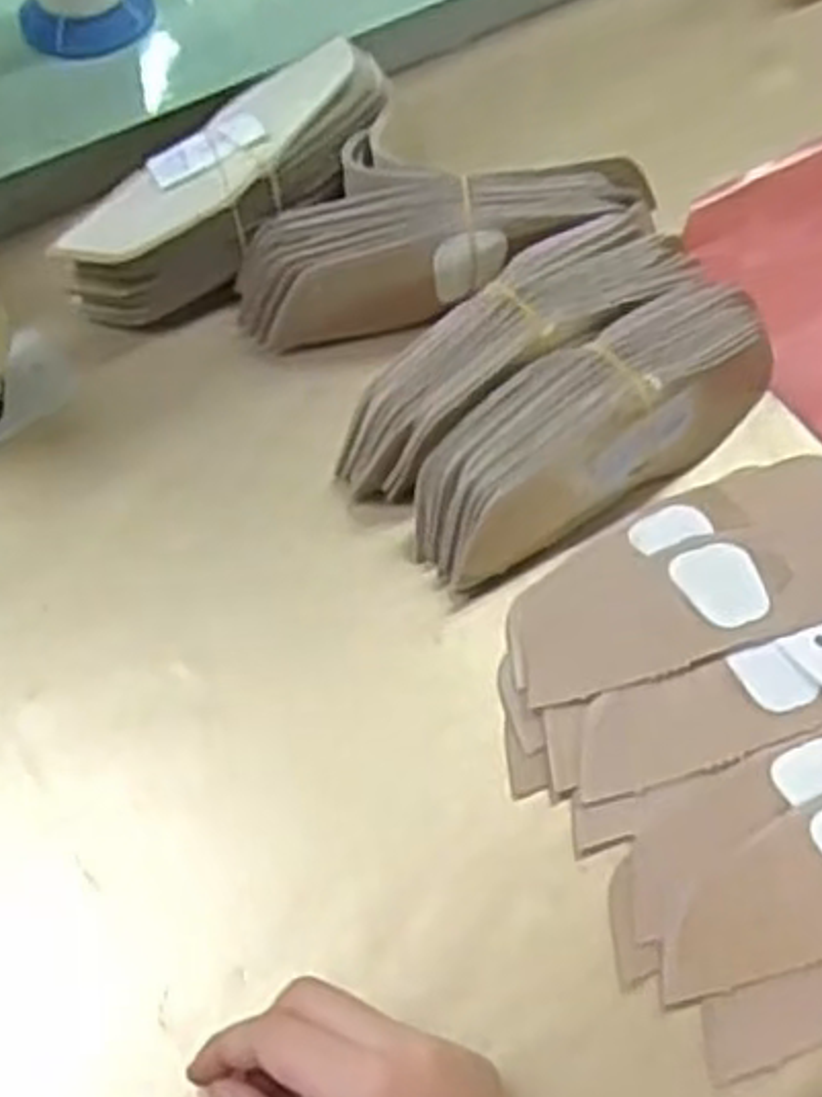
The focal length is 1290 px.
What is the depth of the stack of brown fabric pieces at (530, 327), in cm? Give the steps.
Edges: (337, 481), (659, 232)
True size ~ 17.5 cm
Apparent size = sqrt((659 - 337)**2 + (481 - 232)**2) = 407 px
Distance from the camera = focal length * true size / apparent size = 1290 * 17.5 / 407 = 55.5 cm
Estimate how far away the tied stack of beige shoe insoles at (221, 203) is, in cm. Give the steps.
Edges: (80, 306), (380, 68)
True size ~ 17.9 cm
Apparent size = sqrt((380 - 80)**2 + (306 - 68)**2) = 383 px
Distance from the camera = focal length * true size / apparent size = 1290 * 17.9 / 383 = 60.3 cm
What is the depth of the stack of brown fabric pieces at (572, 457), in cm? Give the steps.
Edges: (414, 529), (765, 328)
True size ~ 16.8 cm
Apparent size = sqrt((765 - 414)**2 + (529 - 328)**2) = 404 px
Distance from the camera = focal length * true size / apparent size = 1290 * 16.8 / 404 = 53.6 cm
